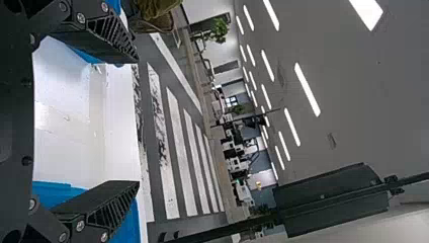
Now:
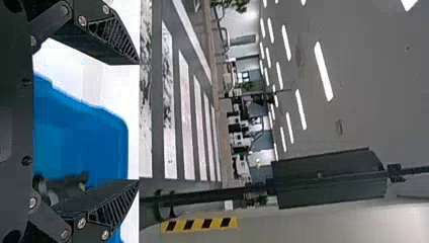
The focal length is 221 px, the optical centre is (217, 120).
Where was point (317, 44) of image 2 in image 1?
[296, 64]
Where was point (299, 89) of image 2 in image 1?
[287, 107]
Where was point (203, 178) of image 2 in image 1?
[206, 211]
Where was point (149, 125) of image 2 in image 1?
[145, 166]
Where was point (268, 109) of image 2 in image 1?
[260, 130]
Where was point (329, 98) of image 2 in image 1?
[317, 114]
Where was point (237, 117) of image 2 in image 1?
[231, 143]
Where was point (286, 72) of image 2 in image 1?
[272, 92]
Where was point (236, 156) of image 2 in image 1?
[235, 182]
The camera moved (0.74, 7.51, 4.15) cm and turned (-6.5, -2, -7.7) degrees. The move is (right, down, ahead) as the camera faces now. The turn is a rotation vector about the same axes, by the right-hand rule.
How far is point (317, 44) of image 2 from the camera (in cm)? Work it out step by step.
In image 1: (296, 64)
Lens distortion: small
Without the rotation = (296, 64) rotated by (6.5, 2, 7.7) degrees = (317, 48)
Shift in y = 48 − 44 = 4 px, too small to triangulate
Depth ≈ 453.7 cm
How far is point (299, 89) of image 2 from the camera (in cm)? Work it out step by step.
In image 1: (287, 107)
Lens distortion: small
Without the rotation = (287, 107) rotated by (6.5, 2, 7.7) degrees = (299, 92)
Shift in y = 92 − 89 = 3 px, too small to triangulate
Depth ≈ 645.3 cm
